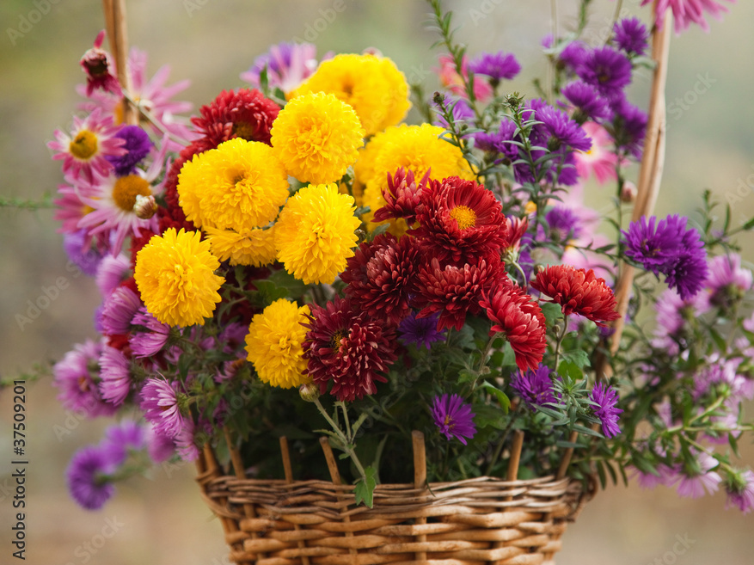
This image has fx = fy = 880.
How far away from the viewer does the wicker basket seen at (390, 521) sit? 0.505 meters
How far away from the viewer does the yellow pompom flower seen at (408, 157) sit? 0.505 meters
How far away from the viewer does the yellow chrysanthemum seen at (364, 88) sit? 0.537 meters
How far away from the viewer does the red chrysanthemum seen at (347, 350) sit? 0.448 meters
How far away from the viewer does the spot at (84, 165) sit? 0.573 meters
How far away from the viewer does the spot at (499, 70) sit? 0.601 meters
